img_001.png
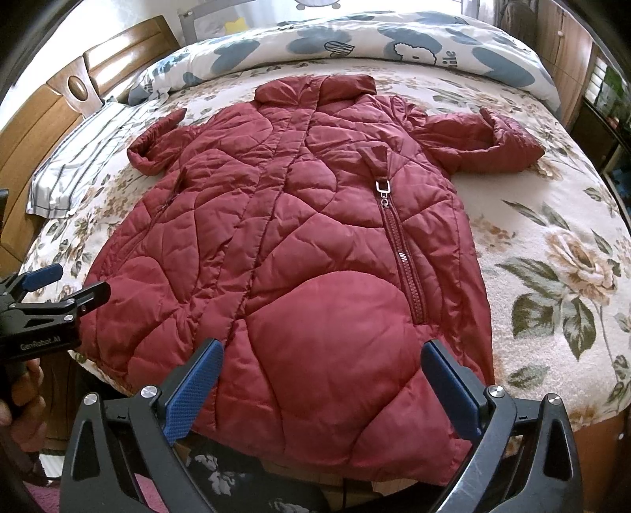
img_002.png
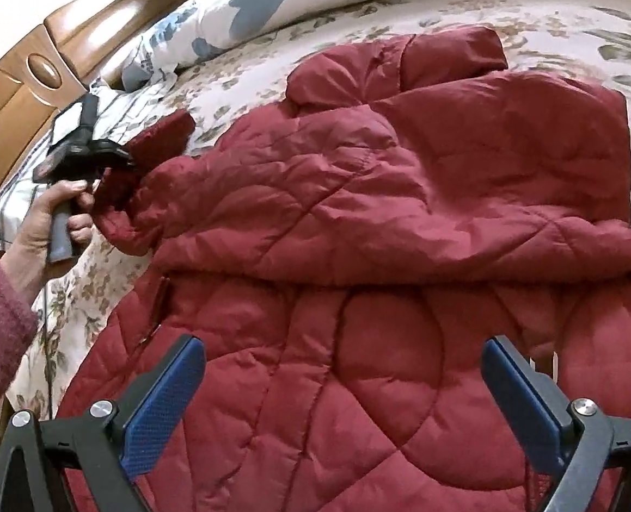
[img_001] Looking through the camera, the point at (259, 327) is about 19 cm away.
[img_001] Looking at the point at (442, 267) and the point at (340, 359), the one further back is the point at (442, 267).
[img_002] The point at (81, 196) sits 32 cm from the camera.
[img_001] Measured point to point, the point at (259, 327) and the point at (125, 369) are 17 cm apart.
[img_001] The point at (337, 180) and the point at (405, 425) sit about 26 cm from each other.
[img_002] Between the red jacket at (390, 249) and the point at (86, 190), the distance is 36 cm.
